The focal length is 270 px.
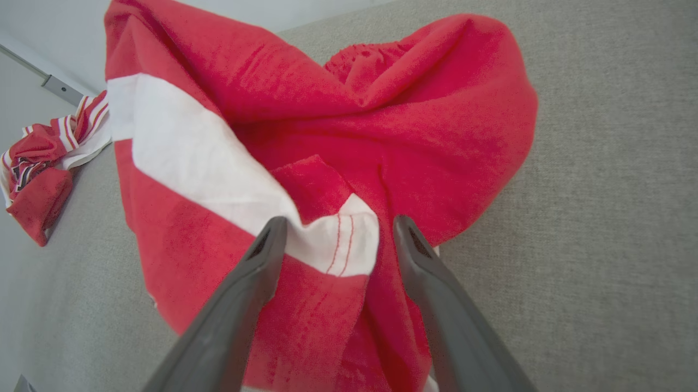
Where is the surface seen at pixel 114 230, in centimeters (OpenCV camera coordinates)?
(-22.7, 3.4, 25.3)

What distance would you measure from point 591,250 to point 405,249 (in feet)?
0.299

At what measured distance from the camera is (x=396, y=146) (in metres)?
0.116

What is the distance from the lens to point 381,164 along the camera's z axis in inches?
4.69

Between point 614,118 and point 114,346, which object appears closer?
point 614,118

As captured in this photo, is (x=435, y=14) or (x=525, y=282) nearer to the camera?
(x=525, y=282)

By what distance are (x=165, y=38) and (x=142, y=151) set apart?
63mm

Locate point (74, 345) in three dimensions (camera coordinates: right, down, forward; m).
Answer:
(-0.247, 0.137, 0.226)

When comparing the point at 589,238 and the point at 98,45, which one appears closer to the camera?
the point at 589,238

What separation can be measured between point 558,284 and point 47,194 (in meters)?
0.509

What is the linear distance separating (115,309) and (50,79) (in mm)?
909

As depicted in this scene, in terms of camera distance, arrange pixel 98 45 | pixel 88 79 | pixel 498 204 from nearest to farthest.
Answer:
pixel 498 204 → pixel 98 45 → pixel 88 79

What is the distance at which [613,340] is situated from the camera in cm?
9.8

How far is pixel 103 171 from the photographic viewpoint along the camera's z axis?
317 millimetres

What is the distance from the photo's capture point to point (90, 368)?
0.207 metres

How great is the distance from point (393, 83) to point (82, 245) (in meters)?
0.357

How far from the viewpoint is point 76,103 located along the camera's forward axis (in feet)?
2.468

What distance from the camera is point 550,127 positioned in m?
0.139

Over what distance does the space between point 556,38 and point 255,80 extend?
0.186 m

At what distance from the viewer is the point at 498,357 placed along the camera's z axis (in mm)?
56

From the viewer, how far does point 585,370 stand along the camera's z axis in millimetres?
98

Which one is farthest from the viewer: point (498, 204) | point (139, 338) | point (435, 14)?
point (435, 14)

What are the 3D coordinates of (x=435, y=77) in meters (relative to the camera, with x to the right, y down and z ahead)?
(0.040, -0.053, 0.119)
